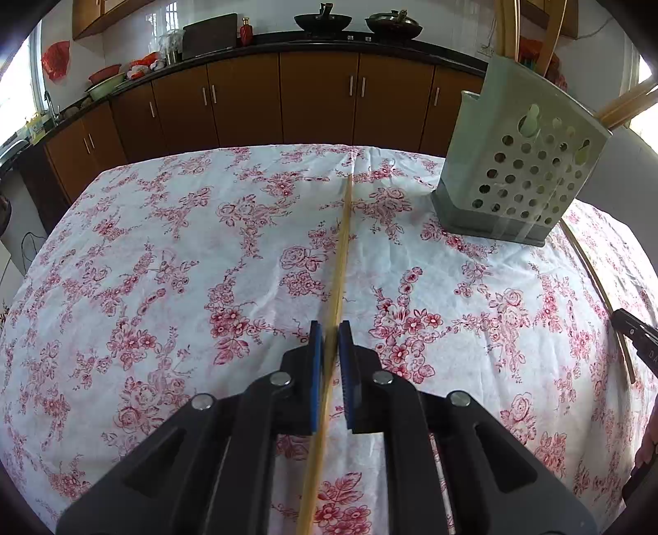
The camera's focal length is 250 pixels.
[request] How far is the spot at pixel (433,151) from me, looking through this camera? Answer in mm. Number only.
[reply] 1239
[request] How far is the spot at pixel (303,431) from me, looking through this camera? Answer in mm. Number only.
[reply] 64
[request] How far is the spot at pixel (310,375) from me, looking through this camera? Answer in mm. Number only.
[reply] 81
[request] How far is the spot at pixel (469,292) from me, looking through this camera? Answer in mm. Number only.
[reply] 151
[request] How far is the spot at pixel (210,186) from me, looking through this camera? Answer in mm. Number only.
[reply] 218
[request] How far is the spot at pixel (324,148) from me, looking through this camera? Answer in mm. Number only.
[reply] 268
